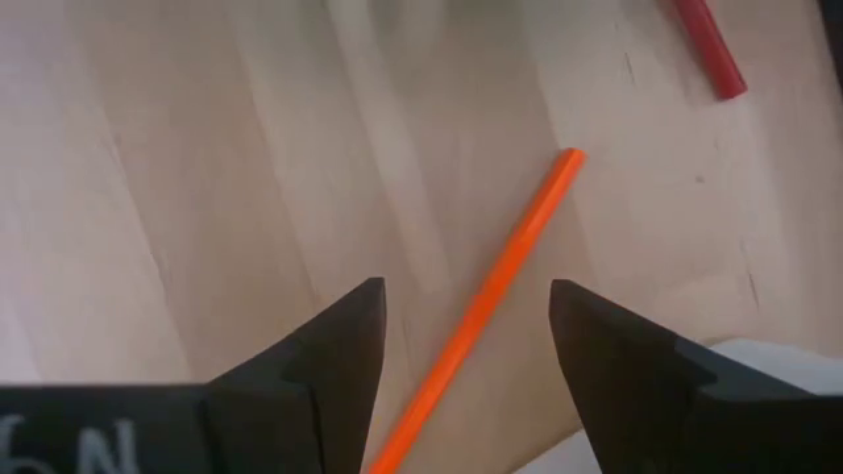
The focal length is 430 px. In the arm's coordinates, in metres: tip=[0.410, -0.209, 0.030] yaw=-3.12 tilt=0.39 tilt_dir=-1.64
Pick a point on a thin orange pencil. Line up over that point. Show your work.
Thin orange pencil: pixel (488, 296)
Going straight down, the gripper lands at: (449, 293)
Error right in the image ≈ 0.013 m
Error up in the image ≈ -0.001 m
Image right, in the arm's axes = (cos(yaw), sin(yaw)) = (cos(-3.12), sin(-3.12)) = (-1.000, -0.022)
Image up, in the arm's axes = (-sin(yaw), cos(yaw)) = (0.022, -1.000)
Move = error right · image right + error up · image up = 0.013 · (-1.000, -0.022) + (-0.001) · (0.022, -1.000) = (-0.013, 0.001) m
Goal = tip + move = (0.410, -0.209) + (-0.013, 0.001) = (0.397, -0.208) m
Length of the move = √((-0.013)² + 0.001²) = 0.013 m
Lined up before moving (within 0.02 m)? 0.013 < 0.02, so yes
